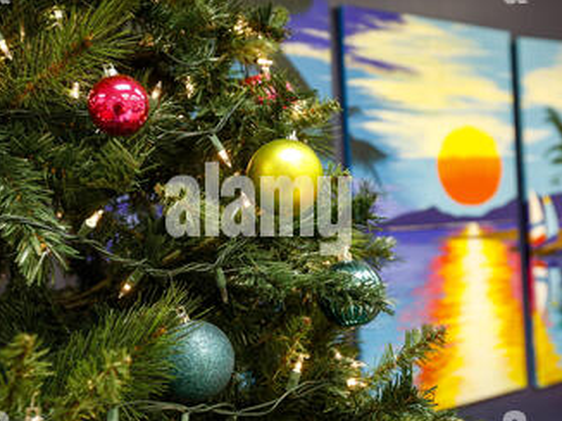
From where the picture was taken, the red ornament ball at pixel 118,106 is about 76.5 centimetres away.
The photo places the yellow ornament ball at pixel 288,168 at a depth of 81.9 centimetres.
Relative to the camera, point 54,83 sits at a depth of 76.1 centimetres.
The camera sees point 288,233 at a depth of 84.3 centimetres.
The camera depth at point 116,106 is 76.5 centimetres.
